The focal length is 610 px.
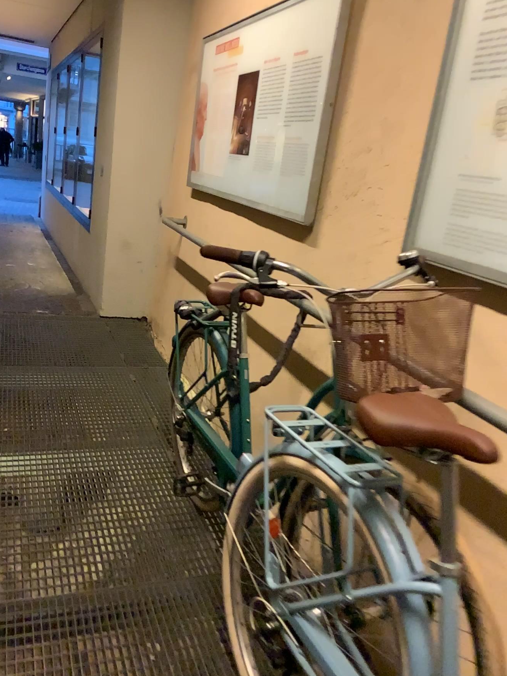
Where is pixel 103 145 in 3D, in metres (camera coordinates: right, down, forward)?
(-1.15, -1.48, 4.67)

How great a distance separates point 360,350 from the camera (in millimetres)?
1217

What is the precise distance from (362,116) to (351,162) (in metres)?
0.16

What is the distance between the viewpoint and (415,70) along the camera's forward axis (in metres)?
1.82

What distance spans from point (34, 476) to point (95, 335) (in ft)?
6.33

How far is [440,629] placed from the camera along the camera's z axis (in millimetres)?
1012

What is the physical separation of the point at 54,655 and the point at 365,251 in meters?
1.49

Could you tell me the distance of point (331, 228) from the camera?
226 cm

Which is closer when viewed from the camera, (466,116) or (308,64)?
(466,116)

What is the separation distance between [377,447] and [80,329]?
10.6ft

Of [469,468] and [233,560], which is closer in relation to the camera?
[469,468]

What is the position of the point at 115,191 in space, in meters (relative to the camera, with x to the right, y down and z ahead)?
(-1.03, -1.10, 4.55)

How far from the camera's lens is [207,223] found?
3711 millimetres

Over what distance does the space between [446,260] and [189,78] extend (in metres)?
3.38

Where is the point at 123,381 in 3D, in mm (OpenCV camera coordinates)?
(-743, 250, 3510)

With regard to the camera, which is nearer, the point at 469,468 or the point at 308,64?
the point at 469,468

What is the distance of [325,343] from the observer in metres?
2.30

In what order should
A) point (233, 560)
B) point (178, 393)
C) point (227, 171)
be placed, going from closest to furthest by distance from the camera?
1. point (233, 560)
2. point (178, 393)
3. point (227, 171)

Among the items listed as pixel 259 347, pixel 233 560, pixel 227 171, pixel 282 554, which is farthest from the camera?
pixel 227 171

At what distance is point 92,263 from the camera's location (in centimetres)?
483

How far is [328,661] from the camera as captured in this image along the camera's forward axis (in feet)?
4.05

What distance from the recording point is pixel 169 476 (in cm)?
257

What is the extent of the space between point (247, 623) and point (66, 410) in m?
1.89
